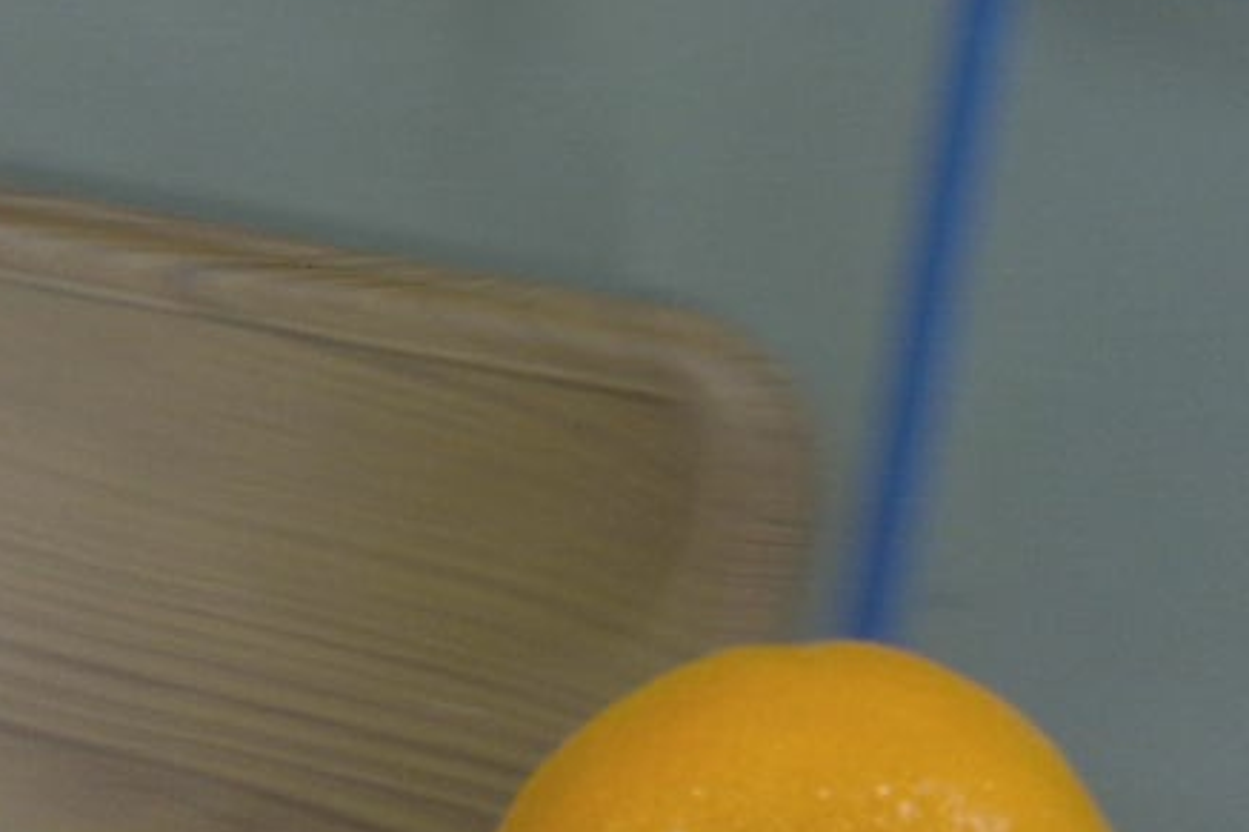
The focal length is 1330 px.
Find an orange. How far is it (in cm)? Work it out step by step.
Pixel: (844, 787)
Endpoints: (524, 787), (1081, 787)
Apparent size = 1081 − 524 = 557 px
True size ≈ 5.6 cm
Distance = focal length × true size / apparent size = 1330 × 5.6 / 557 = 13.4 cm
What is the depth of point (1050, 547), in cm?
26.0
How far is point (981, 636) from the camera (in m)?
0.26
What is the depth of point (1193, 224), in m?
0.26
